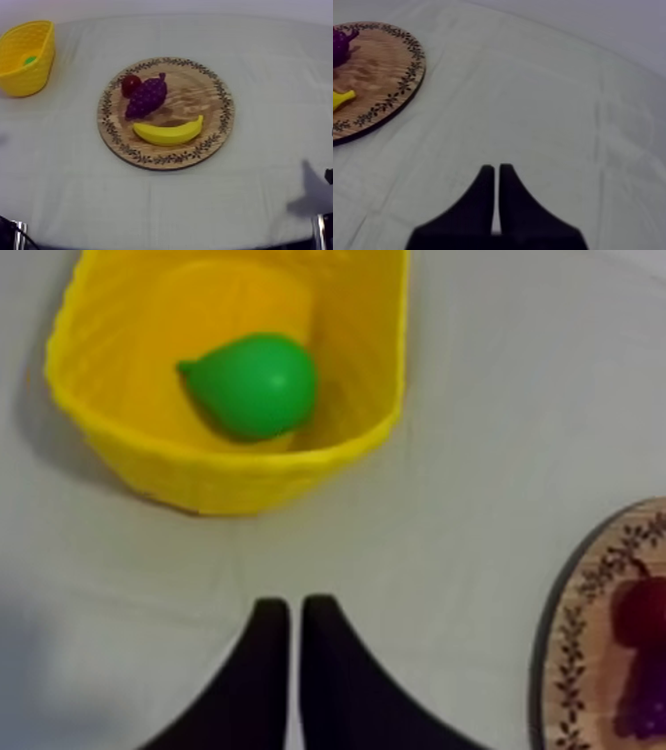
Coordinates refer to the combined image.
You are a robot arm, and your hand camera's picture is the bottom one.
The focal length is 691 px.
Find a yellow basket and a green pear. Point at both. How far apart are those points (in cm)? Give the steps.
Yellow basket: pixel (373, 350), depth ≈ 40.7 cm
Green pear: pixel (255, 384), depth ≈ 42.7 cm
Gap in the image plane ≈ 7.4 cm
Depth gap = 42.7 - 40.7 = 2.0 cm
Straight-line distance = sqrt(gap in the image plane^2 + depth gap^2) = sqrt(7.4^2 + 2.0^2) = 7.7 cm
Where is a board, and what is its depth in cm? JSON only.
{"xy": [572, 688], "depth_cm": 42.7}
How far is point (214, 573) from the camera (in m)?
0.437
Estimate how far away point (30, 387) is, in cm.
46.4
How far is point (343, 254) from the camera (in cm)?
46.5
